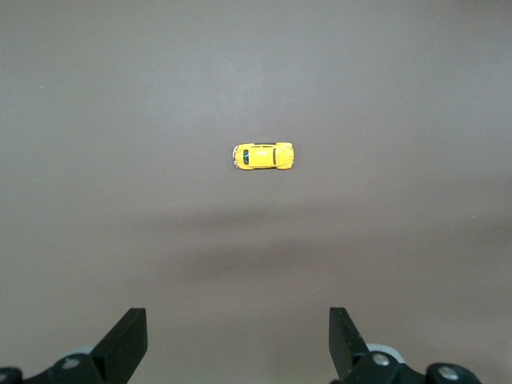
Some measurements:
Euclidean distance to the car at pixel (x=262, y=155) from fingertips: 40.1cm
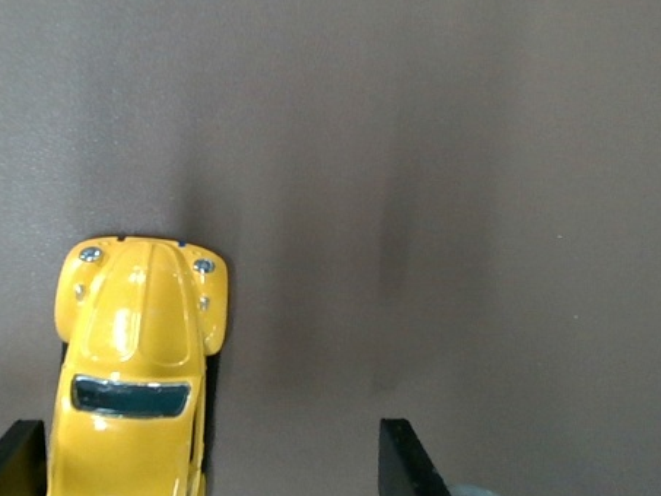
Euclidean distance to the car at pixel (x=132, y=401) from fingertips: 3.3cm
